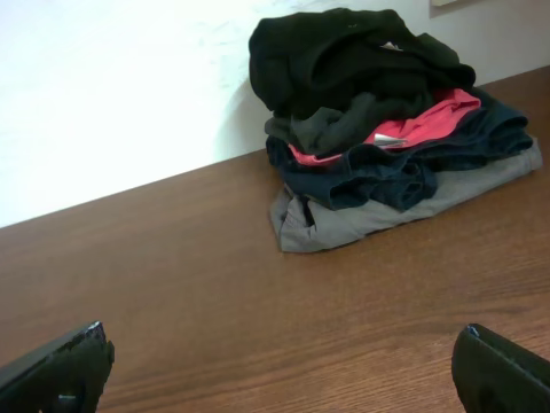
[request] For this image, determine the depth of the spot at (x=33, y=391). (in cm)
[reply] 6.8 cm
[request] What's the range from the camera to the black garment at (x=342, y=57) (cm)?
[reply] 37.7 cm
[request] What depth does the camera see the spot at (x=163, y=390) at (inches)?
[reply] 11.4 in
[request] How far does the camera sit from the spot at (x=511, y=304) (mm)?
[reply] 271 mm
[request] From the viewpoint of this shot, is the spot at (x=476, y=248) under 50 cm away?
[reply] yep
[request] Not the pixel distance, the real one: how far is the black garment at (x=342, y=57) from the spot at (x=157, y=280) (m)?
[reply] 0.305 m
